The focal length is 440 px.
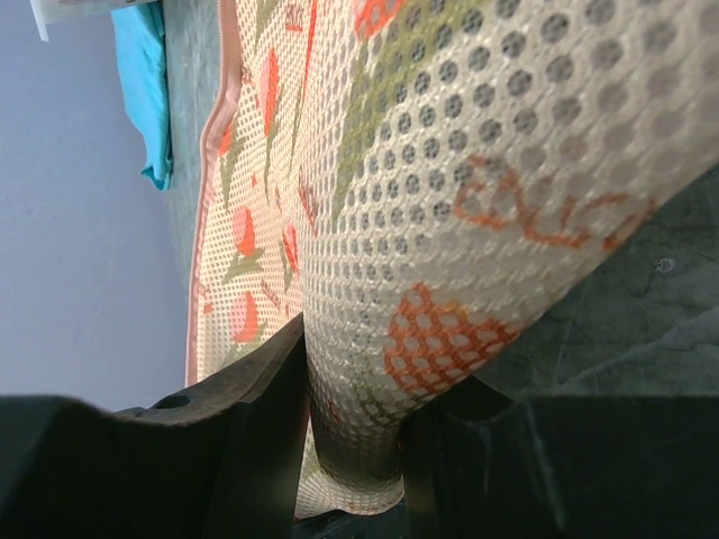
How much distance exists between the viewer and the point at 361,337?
8.2 cm

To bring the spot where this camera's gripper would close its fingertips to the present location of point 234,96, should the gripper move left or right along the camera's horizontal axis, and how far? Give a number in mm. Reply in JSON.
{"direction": "left", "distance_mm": 48}

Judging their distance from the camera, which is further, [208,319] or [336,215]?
[208,319]

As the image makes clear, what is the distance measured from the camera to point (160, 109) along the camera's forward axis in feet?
1.651

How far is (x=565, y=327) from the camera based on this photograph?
11.9 cm

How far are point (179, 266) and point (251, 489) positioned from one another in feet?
2.180

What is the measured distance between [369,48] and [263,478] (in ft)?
0.252

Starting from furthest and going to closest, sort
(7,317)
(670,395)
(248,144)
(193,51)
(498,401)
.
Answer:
(7,317)
(193,51)
(248,144)
(670,395)
(498,401)

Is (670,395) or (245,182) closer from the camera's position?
(670,395)

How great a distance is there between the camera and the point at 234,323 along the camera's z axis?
225 mm

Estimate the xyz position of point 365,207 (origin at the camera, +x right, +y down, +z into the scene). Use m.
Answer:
(0.000, -0.010, 0.073)

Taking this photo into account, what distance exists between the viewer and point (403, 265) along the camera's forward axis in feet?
0.227

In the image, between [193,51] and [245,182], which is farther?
[193,51]

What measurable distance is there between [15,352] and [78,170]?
0.926 feet

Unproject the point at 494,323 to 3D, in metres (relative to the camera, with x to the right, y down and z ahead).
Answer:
(0.020, 0.009, 0.069)

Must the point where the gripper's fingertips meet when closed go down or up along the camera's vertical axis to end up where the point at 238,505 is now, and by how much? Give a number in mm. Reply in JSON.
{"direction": "down", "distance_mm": 19}

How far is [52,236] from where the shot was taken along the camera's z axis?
652 mm

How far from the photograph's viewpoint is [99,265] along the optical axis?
2.249 feet

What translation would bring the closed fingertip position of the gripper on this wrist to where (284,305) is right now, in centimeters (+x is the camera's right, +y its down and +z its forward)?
(-3.0, -0.2, 3.8)

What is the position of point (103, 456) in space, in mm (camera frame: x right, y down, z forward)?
(-24, 17, 40)

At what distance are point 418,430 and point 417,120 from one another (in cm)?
5.1

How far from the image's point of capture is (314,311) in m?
0.095

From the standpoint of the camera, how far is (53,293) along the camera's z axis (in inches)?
25.82

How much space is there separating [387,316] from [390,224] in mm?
16

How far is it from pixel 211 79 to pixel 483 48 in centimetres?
34.2

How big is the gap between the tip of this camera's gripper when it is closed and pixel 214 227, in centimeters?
10.5

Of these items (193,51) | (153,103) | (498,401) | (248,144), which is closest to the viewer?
(498,401)
